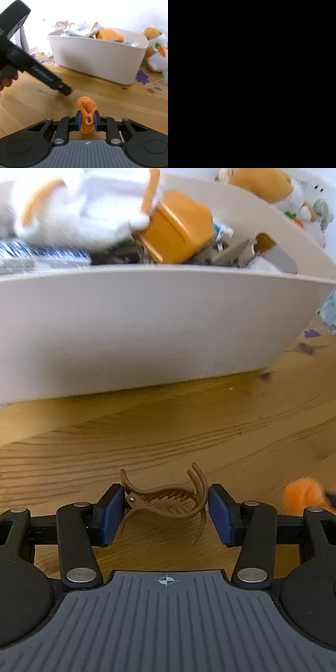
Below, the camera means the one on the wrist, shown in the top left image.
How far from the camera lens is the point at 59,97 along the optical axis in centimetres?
24.0

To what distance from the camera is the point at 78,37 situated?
211 millimetres

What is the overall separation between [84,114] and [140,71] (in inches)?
11.83

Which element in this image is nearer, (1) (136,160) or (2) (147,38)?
(1) (136,160)

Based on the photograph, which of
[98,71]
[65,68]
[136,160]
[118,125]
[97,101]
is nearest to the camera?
[136,160]

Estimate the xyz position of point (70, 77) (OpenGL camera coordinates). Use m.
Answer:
(-0.042, 0.022, -0.300)

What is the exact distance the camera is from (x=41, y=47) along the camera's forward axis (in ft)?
1.415

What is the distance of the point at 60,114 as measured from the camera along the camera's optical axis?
0.204m

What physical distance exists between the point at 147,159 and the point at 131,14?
450mm

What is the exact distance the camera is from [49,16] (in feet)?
1.373

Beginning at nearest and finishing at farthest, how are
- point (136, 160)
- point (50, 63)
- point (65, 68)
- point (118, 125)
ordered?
point (136, 160) < point (118, 125) < point (65, 68) < point (50, 63)

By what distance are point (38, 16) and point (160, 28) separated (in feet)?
2.094

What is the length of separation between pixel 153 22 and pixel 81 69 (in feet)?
1.201

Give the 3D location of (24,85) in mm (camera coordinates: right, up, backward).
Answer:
(-206, -1, -290)

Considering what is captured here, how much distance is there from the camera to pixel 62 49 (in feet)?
0.879

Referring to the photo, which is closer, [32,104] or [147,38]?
[32,104]

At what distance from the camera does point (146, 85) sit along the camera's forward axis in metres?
0.261

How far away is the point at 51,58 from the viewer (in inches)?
16.05

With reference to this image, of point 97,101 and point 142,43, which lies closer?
point 97,101

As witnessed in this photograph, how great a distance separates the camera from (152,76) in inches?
11.59

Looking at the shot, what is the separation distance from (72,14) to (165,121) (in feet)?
1.802

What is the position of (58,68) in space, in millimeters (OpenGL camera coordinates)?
(-93, 56, -340)

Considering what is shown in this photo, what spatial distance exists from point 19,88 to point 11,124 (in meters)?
0.139
